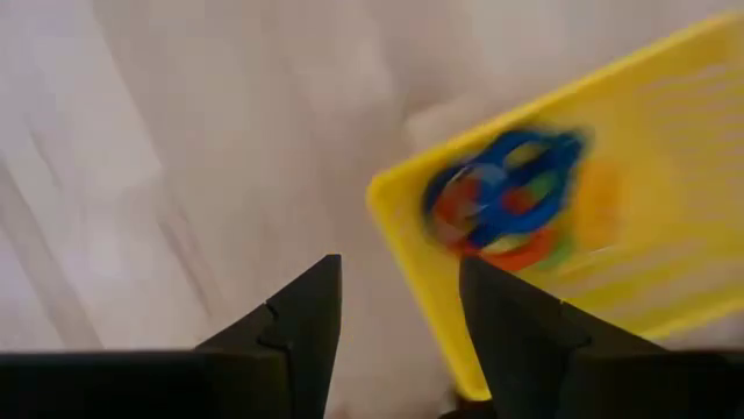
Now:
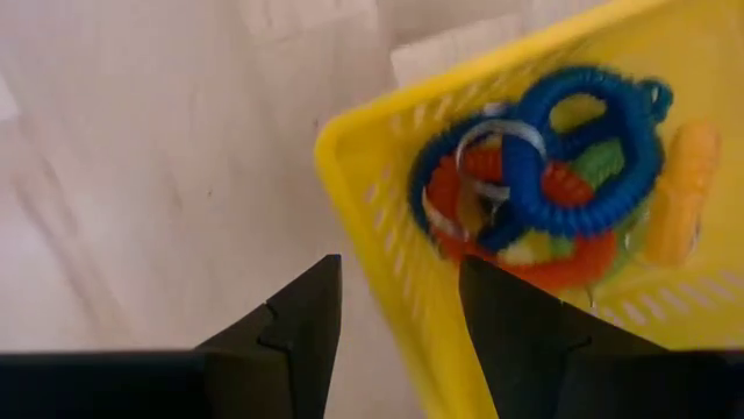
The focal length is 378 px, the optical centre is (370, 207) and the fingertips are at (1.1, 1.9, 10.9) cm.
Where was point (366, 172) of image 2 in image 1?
[395, 203]
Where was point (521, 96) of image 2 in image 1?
[489, 148]
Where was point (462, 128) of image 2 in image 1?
[453, 170]
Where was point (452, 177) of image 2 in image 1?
[449, 201]
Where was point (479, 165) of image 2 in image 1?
[465, 192]
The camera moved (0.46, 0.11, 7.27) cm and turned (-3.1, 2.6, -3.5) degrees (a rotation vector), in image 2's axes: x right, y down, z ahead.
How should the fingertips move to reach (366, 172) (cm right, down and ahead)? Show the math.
Match in image 1: (395, 203)
Lens distortion: small, but the parallax is too slight for a reliable depth
Estimated depth ≈ 10.2 cm
Right of the camera = (x − centre x) × depth ÷ focal length = (366 − 370) × 10.2 ÷ 378 = -0.1 cm
Down from the camera = (y − centre y) × depth ÷ focal length = (172 − 207) × 10.2 ÷ 378 = -0.9 cm
Offset = (right, down, depth) − fingertips = (-0.1, -0.9, 10.2) − (1.1, 1.9, 10.9) = (-1.2, -2.8, -0.7) cm
Between the fingers? no
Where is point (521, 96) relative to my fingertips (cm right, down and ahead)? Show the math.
Match in image 1: (489, 148)
Lens distortion: small
With the camera's turn undone = (489, 148) rotated by (3.1, -2.6, 3.5) degrees = (475, 135)
Disparity in x = 475 − 521 = -46 px
Pixels from centre = 475 − 370 = 105 px
Depth = (focal length × move right − pixels from centre × move ahead) ÷ disparity = (378 × 0.46 − 105 × 7.27) ÷ (-46) = (173.88 − 763.35) ÷ (-46) = -589.47 ÷ (-46) = 12.8 cm
Right of the camera = (x − centre x) × depth ÷ focal length = (521 − 370) × 12.8 ÷ 378 = 5.1 cm
Down from the camera = (y − centre y) × depth ÷ focal length = (96 − 207) × 12.8 ÷ 378 = -3.8 cm
Offset = (right, down, depth) − fingertips = (5.1, -3.8, 12.8) − (1.1, 1.9, 10.9) = (4.0, -5.7, 1.9) cm
Between the fingers? no
